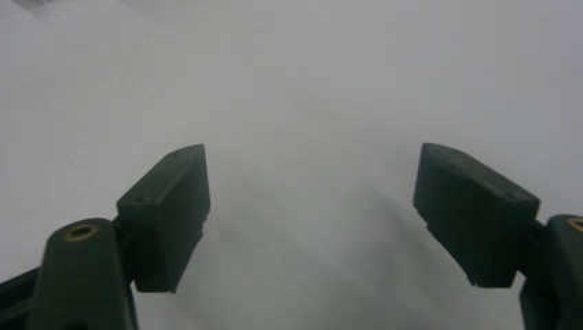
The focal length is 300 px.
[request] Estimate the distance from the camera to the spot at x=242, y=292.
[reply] The spot at x=242, y=292 sits about 10.0 cm away.
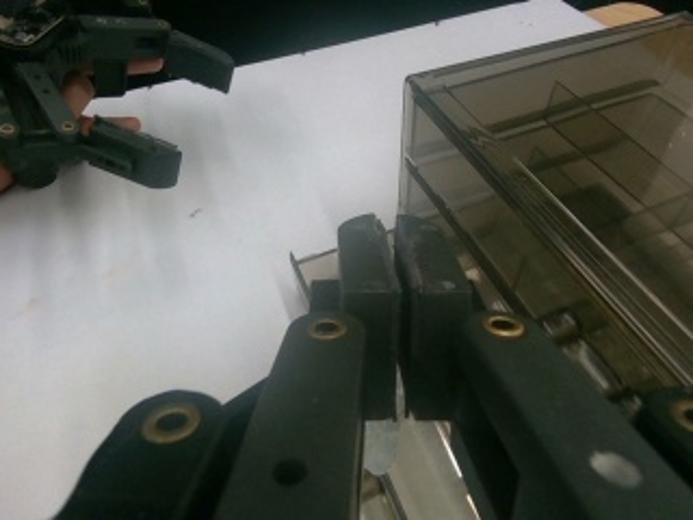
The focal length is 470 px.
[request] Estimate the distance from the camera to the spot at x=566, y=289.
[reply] The spot at x=566, y=289 sits about 12.4 cm away.
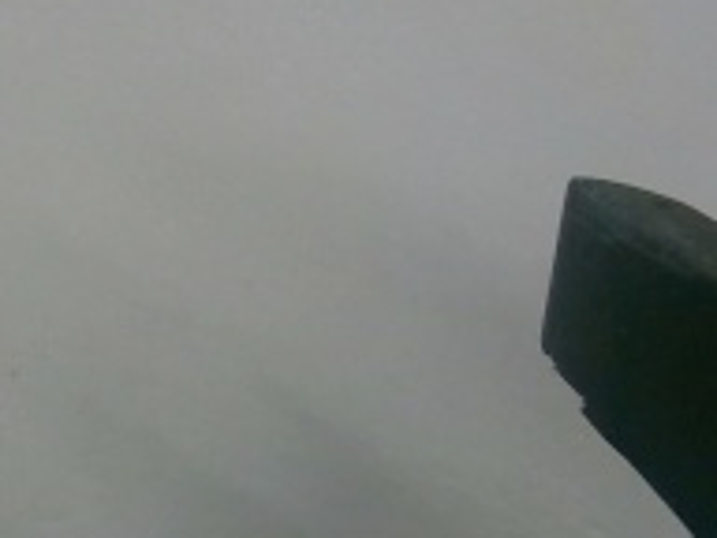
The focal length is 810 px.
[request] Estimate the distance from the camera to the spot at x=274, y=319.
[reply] The spot at x=274, y=319 sits about 14.8 cm away.
